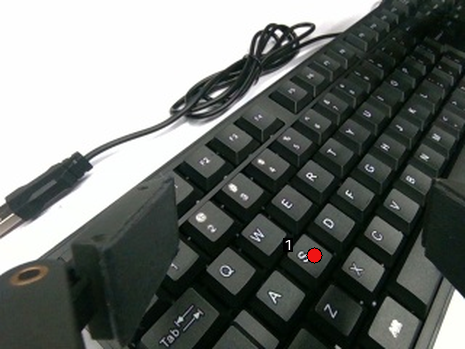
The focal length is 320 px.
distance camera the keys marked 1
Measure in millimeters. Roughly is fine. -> Somewhere near 123 mm.
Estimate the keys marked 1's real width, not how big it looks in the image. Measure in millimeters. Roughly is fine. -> The keys marked 1: about 14 mm.
